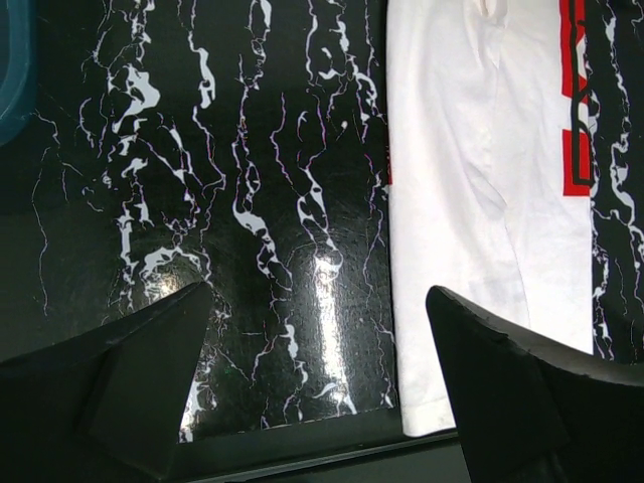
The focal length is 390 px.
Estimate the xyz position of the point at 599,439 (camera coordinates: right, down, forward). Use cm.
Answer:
(4.3, 3.0, 6.0)

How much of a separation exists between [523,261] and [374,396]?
0.192 metres

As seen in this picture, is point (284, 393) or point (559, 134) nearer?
point (284, 393)

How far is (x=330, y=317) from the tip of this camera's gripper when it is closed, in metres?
0.197

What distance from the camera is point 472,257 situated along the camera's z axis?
14.20 inches

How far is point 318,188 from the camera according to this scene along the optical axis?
0.346 metres

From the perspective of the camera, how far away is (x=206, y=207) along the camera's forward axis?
326mm

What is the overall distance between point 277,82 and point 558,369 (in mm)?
329

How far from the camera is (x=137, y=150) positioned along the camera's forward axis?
318mm

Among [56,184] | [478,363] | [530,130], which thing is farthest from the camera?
[530,130]

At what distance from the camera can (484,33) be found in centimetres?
38.5

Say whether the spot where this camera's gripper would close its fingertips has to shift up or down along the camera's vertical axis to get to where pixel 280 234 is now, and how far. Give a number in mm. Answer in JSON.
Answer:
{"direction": "up", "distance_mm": 28}

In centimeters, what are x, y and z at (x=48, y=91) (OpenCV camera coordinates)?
(-21.8, -12.2, 30.7)

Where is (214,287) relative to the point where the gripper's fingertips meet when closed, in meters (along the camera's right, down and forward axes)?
(-0.088, 0.015, 0.175)

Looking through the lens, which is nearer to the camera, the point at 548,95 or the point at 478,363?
the point at 478,363

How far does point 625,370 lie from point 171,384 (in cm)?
11.0

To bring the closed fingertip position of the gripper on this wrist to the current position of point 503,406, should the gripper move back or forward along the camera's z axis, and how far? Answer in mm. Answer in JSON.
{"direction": "back", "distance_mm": 59}

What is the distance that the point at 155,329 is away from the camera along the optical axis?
10.1 cm

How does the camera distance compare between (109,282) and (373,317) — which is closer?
(109,282)

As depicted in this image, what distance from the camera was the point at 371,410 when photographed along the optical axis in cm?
34.5

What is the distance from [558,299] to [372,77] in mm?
278

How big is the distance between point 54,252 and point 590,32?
556mm

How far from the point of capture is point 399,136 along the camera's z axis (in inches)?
14.11

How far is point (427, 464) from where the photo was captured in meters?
0.351

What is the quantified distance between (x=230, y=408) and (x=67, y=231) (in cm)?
19.1

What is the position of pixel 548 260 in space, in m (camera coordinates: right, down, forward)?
(0.220, 0.015, 0.380)

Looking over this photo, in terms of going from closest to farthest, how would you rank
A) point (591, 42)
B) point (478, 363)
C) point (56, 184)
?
point (478, 363)
point (56, 184)
point (591, 42)
